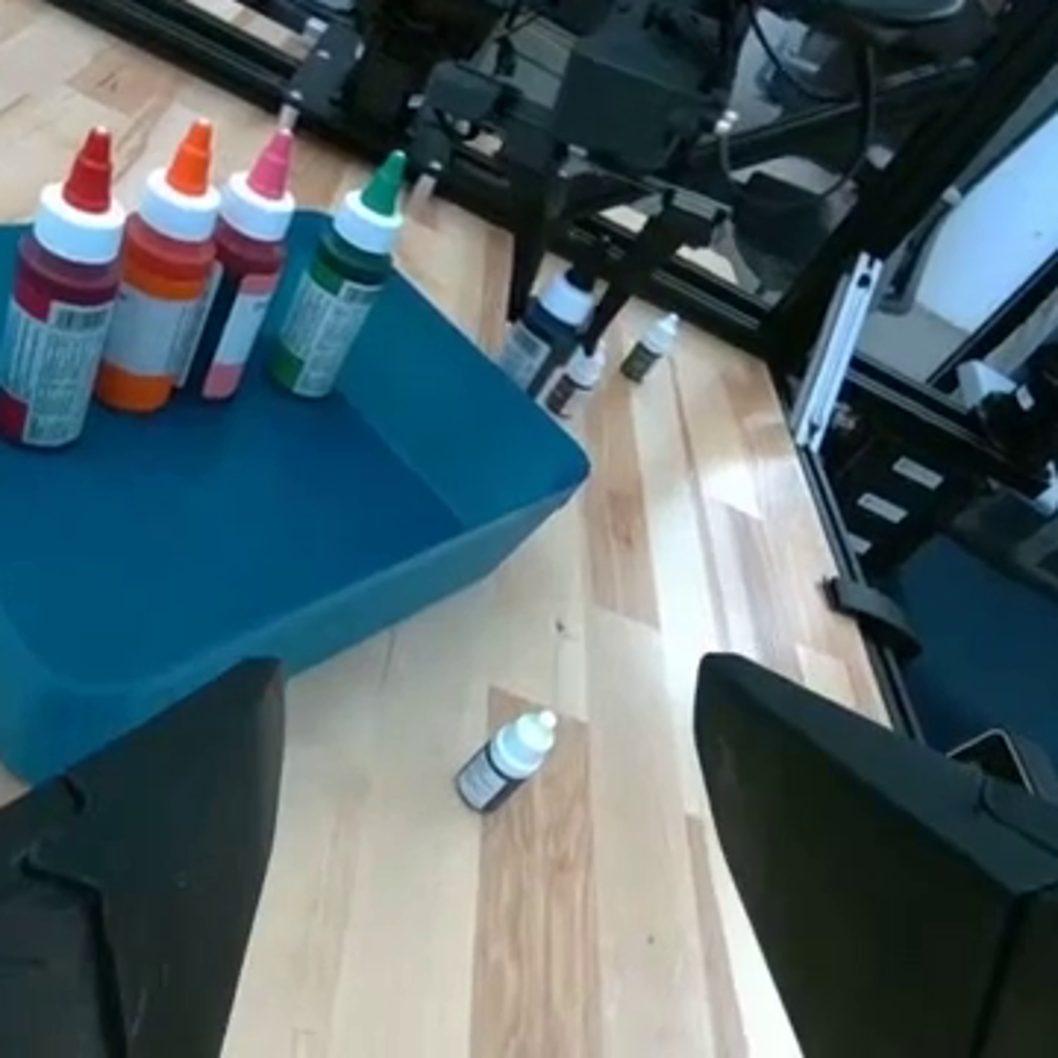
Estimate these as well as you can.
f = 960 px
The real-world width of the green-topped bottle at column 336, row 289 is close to 0.031 m.
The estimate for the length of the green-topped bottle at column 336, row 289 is 0.117 m.
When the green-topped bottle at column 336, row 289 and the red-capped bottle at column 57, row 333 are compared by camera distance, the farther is the green-topped bottle.
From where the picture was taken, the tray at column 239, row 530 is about 0.384 m away.
